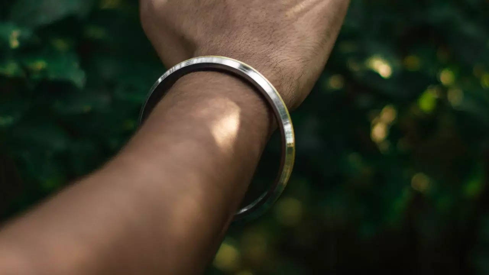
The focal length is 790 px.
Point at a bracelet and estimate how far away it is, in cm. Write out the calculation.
Location: (270, 99)
Edges: (188, 60), (289, 177)
Span in the image = √((289 − 188)² + (177 − 60)²) = 155 px
True span ≈ 6.5 cm
Depth = focal length × true span ÷ span in the image = 790 × 6.5 ÷ 155 = 33.1 cm
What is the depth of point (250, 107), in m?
0.324
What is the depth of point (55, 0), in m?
0.400
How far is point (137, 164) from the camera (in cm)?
28.3
